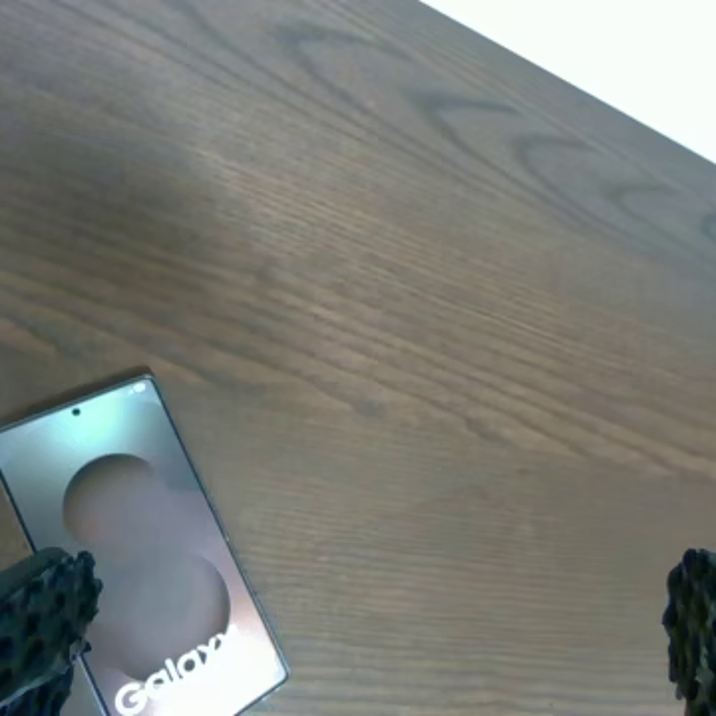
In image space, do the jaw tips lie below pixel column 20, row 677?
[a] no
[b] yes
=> a
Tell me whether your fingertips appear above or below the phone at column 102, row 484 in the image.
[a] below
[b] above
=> a
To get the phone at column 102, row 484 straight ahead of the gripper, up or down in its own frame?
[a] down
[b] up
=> a
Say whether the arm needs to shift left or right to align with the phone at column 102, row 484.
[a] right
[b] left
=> b
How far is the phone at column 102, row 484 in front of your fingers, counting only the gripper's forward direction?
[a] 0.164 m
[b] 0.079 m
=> a
